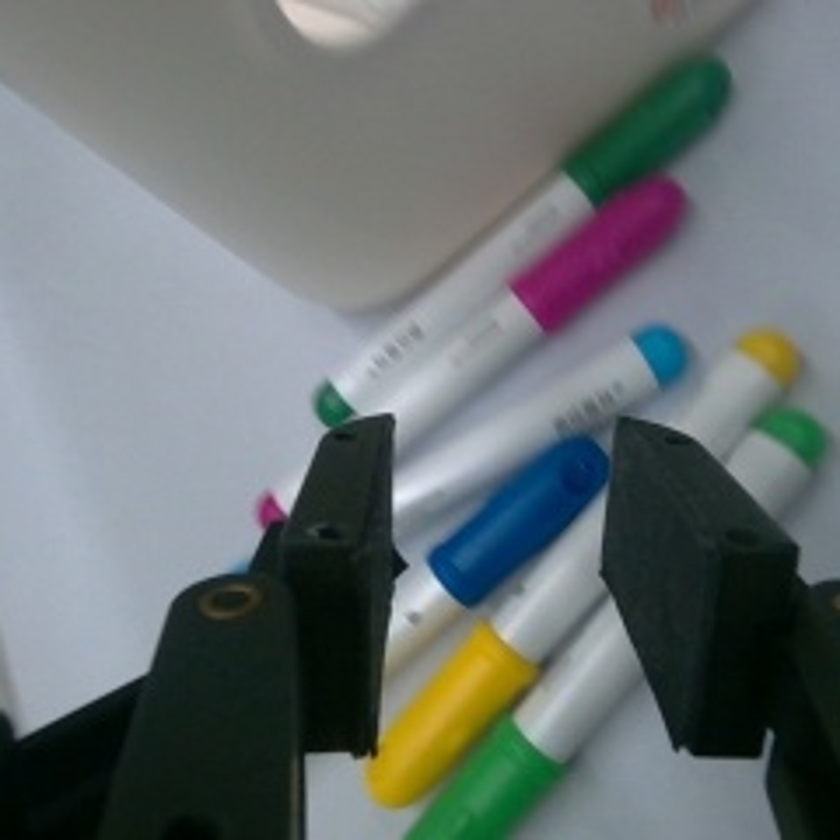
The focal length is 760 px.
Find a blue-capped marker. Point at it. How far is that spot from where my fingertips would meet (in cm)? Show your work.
Where the fingertips would meet: pixel (486, 464), depth ≈ 11.2 cm
Blue-capped marker: pixel (537, 502), depth ≈ 17.5 cm
Ahead = object depth - fingertip depth = 17.5 - 11.2 = 6.3 cm
Right of the fingertips ≈ 1.7 cm
Down from the fingertips ≈ 1.2 cm
Straight-line distance = √(ahead² + right² + down²) = √(6.3² + 1.7² + 1.2²) = 6.6 cm
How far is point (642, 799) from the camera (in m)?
0.161
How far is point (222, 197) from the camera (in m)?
0.155
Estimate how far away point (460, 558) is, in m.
0.178
